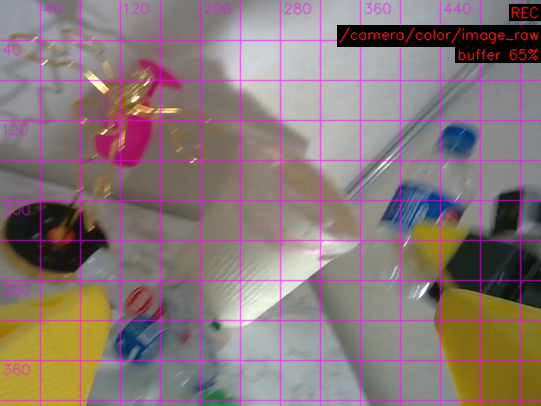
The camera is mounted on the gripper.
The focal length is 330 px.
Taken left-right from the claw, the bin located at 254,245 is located 31 millimetres left.
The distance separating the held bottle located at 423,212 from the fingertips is 220 millimetres.
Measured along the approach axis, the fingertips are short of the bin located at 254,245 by 360 millimetres.
